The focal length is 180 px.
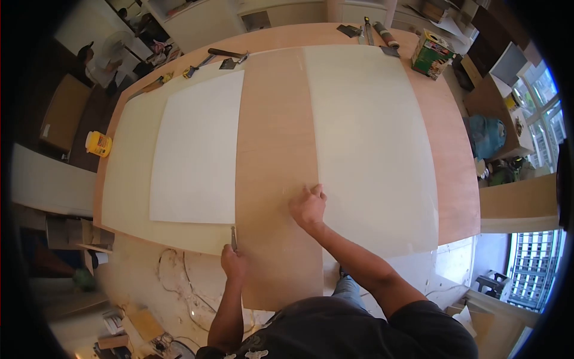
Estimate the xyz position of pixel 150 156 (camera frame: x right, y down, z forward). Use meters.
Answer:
(-0.677, -0.134, 0.684)

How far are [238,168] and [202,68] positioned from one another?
67.3 centimetres

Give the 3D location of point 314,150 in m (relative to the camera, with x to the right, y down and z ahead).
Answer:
(0.077, -0.112, 0.599)

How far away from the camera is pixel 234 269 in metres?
0.478

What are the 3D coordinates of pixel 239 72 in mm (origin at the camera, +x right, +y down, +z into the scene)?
(-243, -523, 719)

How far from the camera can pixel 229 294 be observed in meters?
0.428

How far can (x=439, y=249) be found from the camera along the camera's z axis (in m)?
1.135

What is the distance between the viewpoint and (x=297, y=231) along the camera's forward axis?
54.8 centimetres

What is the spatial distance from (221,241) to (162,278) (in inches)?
61.38

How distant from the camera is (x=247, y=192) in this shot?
1.964 ft

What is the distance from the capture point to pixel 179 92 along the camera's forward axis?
75.7cm

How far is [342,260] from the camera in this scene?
1.276 ft

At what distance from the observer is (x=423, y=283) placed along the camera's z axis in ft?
3.705

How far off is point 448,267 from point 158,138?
2430mm

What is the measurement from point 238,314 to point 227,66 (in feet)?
3.392

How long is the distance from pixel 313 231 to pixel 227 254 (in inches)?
10.92

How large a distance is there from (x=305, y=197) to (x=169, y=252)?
1560mm

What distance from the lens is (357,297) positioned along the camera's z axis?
0.624 m
